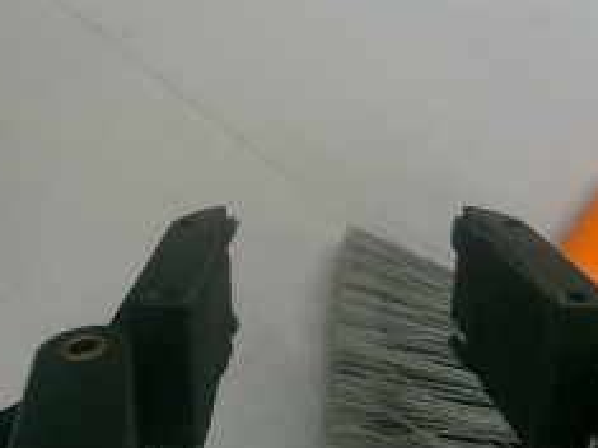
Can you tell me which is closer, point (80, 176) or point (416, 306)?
point (416, 306)

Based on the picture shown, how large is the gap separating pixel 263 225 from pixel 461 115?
9.5 centimetres

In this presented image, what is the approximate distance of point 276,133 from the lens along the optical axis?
0.212 meters

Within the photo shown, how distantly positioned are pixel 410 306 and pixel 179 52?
0.151m

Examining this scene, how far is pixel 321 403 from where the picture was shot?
5.99 inches

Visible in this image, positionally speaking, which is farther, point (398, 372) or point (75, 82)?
point (75, 82)

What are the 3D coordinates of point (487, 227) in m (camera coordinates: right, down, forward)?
(0.031, 0.001, 0.092)

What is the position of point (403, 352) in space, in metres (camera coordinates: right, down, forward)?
(0.030, 0.037, 0.158)

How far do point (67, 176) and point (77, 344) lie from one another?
0.144 metres

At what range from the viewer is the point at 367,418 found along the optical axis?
148 millimetres

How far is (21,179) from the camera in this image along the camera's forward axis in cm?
19.6

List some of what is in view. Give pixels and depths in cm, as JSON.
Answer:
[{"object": "grey bristles", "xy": [405, 362], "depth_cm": 15.6}]

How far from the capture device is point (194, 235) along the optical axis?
0.090m

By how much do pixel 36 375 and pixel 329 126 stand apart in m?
0.168

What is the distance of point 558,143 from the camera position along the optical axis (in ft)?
0.697

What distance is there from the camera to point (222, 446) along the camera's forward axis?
0.144 metres

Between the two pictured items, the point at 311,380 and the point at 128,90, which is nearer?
the point at 311,380

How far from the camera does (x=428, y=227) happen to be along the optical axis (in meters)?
0.188
